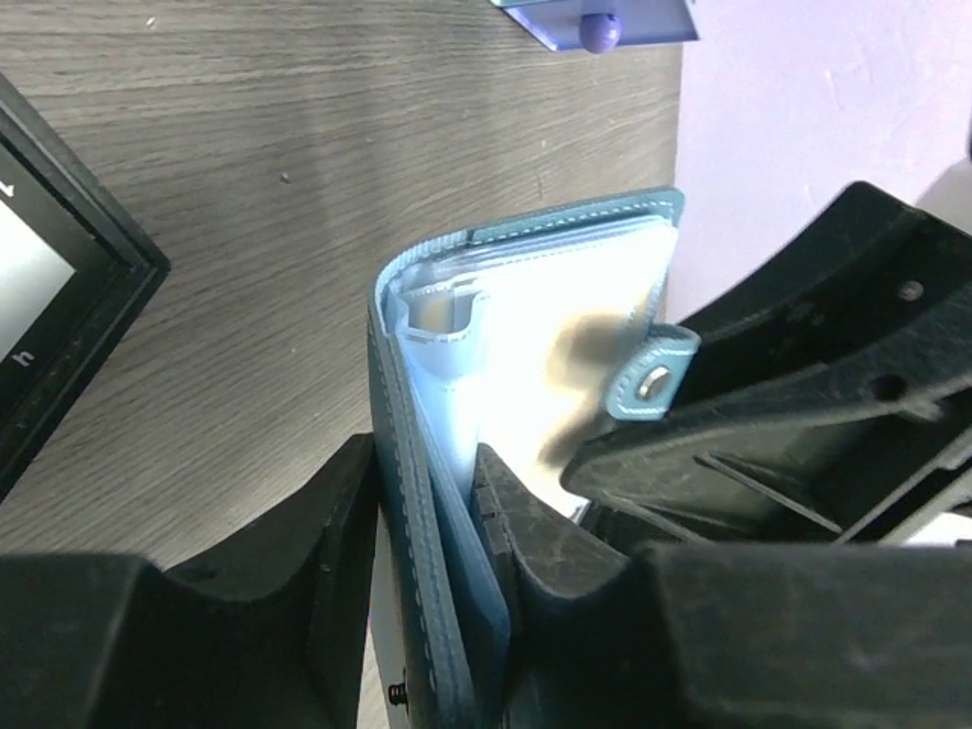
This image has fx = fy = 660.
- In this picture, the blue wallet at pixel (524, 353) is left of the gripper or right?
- Right
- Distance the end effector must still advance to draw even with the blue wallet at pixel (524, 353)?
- ~0.012 metres
